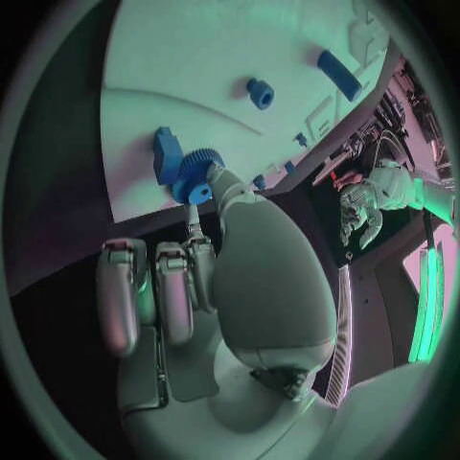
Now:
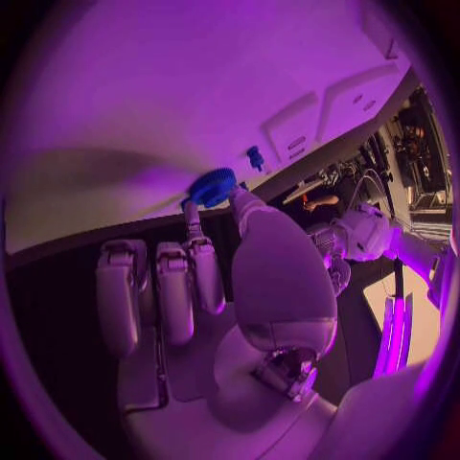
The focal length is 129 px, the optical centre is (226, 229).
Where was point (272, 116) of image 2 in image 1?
[311, 113]
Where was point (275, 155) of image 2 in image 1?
[311, 137]
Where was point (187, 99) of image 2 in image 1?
[284, 112]
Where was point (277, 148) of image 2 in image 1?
[313, 131]
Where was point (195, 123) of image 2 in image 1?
[282, 123]
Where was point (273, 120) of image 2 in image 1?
[311, 115]
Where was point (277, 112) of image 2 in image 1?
[313, 110]
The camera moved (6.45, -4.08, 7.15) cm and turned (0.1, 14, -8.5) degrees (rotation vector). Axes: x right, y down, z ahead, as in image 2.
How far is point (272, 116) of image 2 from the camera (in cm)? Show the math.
In image 1: (311, 113)
Lens distortion: too large to triangulate
Depth by eye ~ 8.6 cm
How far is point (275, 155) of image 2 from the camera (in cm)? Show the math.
In image 1: (311, 137)
Lens distortion: too large to triangulate
Depth by eye ~ 15.9 cm
